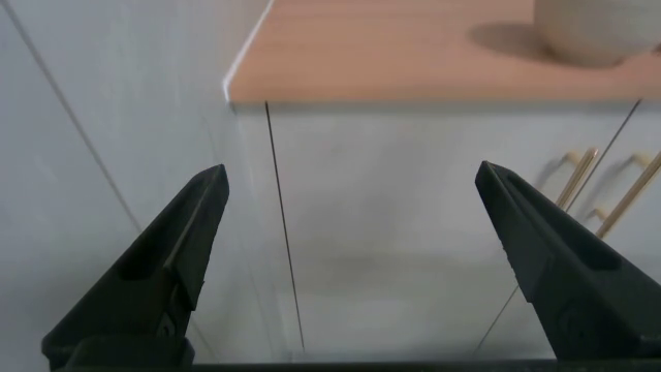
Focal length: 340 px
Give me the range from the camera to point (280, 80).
Approximately 29.4 centimeters.
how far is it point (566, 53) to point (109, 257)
Approximately 43.4 centimeters.
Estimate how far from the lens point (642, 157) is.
Approximately 38.2 centimeters.
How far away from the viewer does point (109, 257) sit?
Approximately 15.8 centimeters.
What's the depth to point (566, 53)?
Approximately 34.6 centimeters.
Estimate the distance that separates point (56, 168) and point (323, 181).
Approximately 28.2 centimeters.
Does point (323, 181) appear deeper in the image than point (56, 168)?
Yes.
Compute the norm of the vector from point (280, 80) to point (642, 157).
Approximately 41.8 centimeters.
